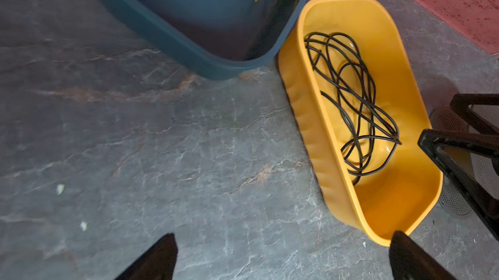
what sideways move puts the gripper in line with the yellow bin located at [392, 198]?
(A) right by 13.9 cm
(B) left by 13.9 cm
(A) right by 13.9 cm
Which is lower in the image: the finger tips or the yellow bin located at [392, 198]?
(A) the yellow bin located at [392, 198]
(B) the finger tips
(B) the finger tips
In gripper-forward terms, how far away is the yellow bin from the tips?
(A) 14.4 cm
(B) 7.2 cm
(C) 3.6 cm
(A) 14.4 cm
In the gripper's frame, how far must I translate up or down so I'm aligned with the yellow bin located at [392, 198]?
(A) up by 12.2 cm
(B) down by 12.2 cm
(B) down by 12.2 cm
